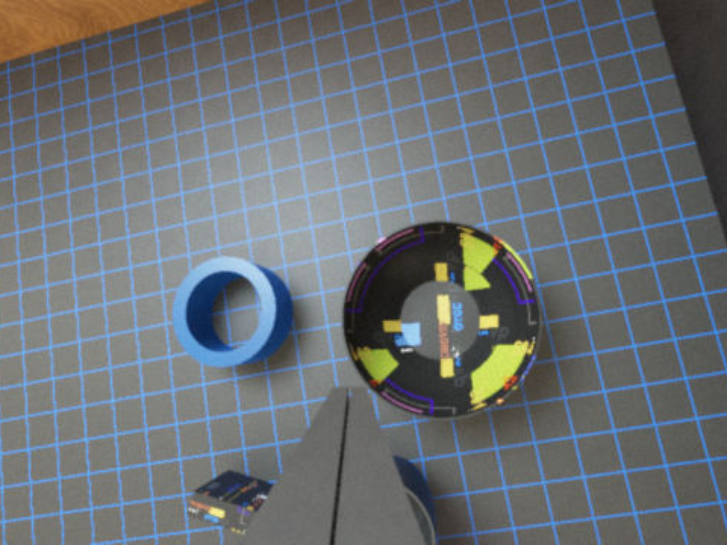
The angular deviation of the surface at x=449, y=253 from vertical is 35°.
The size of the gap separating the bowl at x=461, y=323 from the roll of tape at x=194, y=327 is 0.072 metres.
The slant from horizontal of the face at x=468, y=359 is 47°.
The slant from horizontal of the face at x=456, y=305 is 0°.
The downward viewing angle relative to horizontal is 77°.
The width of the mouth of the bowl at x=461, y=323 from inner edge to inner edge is 0.157 metres.
